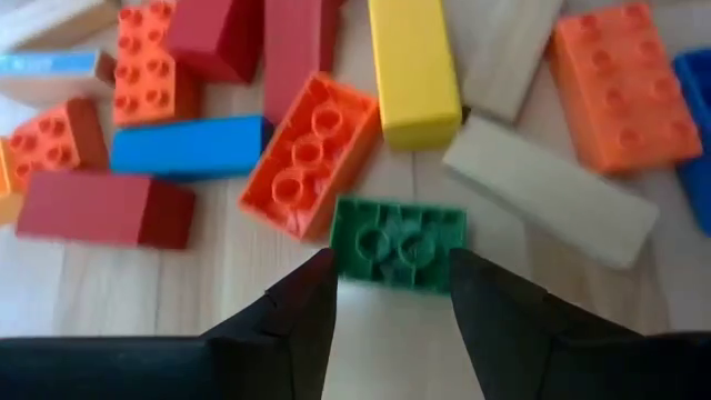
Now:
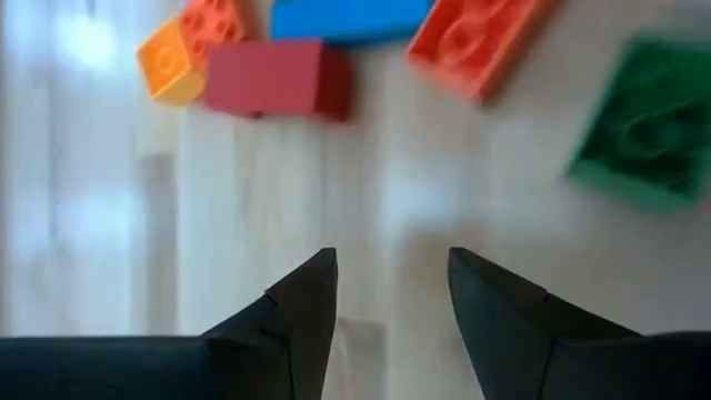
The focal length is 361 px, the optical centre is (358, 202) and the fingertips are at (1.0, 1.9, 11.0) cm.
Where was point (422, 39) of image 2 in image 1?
[253, 187]
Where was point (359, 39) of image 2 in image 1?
[195, 175]
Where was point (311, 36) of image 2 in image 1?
[143, 170]
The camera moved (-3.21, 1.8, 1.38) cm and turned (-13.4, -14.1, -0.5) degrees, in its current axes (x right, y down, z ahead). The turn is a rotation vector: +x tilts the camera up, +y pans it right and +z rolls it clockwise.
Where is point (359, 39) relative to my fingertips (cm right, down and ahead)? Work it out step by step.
Match in image 1: (195, 175)
Lens distortion: small
Without the rotation = (195, 175) rotated by (13.4, 14.1, 0.5) degrees = (289, 91)
Disparity in x = 289 − 359 = -70 px
Pixels from centre = 289 − 358 = -69 px
Depth = (focal length × move right − pixels from centre × move ahead) / disparity = (361 × (-3.21) − (-69) × 1.38) / (-70) = (-1158.81 − (-95.22)) / (-70) = -1063.59 / (-70) = 15.2 cm
Right of the camera = (x − centre x) × depth / focal length = (359 − 358) × 15.2 / 361 = 0.0 cm
Down from the camera = (y − centre y) × depth / focal length = (39 − 202) × 15.2 / 361 = -6.9 cm
Offset = (right, down, depth) − fingertips = (0.0, -6.9, 15.2) − (1.0, 1.9, 11.0) = (-1.0, -8.8, 4.2) cm
Between the fingers? no
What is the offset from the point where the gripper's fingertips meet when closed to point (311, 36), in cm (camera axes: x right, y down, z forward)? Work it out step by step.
Match in image 1: (143, 170)
Lens distortion: small
Without the rotation = (143, 170) rotated by (13.4, 14.1, 0.5) degrees = (244, 88)
Disparity in x = 244 − 311 = -67 px
Pixels from centre = 244 − 358 = -114 px
Depth = (focal length × move right − pixels from centre × move ahead) / disparity = (361 × (-3.21) − (-114) × 1.38) / (-67) = (-1158.81 − (-157.32)) / (-67) = -1001.49 / (-67) = 14.9 cm
Right of the camera = (x − centre x) × depth / focal length = (311 − 358) × 14.9 / 361 = -1.9 cm
Down from the camera = (y − centre y) × depth / focal length = (36 − 202) × 14.9 / 361 = -6.9 cm
Offset = (right, down, depth) − fingertips = (-1.9, -6.9, 14.9) − (1.0, 1.9, 11.0) = (-2.9, -8.8, 3.9) cm
Between the fingers? no
